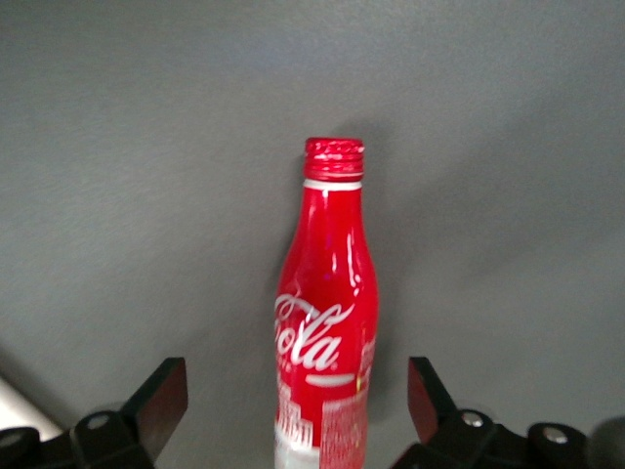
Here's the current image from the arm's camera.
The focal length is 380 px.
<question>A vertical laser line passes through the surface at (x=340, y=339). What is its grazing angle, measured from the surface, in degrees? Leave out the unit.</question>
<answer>79</answer>
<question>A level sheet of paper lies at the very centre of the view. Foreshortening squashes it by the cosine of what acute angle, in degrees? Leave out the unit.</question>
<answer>15</answer>
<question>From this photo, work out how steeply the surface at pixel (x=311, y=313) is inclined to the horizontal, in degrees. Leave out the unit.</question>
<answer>21</answer>
